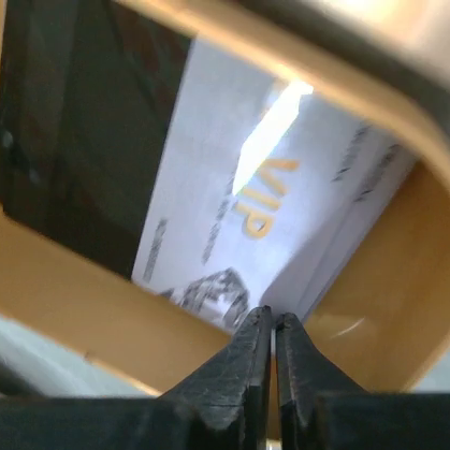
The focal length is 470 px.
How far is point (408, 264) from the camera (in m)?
0.13
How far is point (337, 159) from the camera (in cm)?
12.5
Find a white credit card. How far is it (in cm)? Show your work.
Pixel: (250, 247)
Opposite edges: (163, 153), (351, 253)
Size in the image = √((351 − 163)² + (253 − 153)²) = 213 px
Actual size ≈ 6.4 cm
Distance = focal length × actual size / size in the image = 470 × 6.4 / 213 = 14.1 cm
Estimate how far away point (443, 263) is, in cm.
12.2
